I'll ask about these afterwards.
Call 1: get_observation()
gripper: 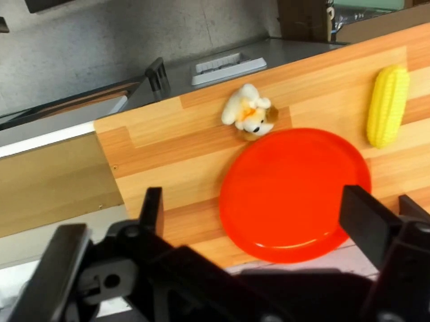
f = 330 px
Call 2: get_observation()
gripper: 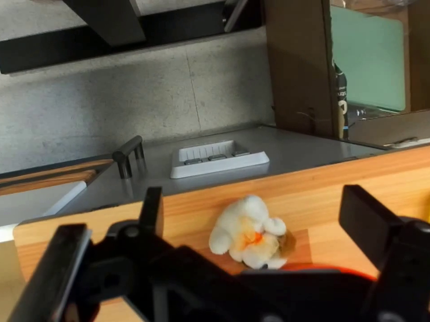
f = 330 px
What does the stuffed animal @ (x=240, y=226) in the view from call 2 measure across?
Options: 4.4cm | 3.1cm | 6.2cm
4.4cm
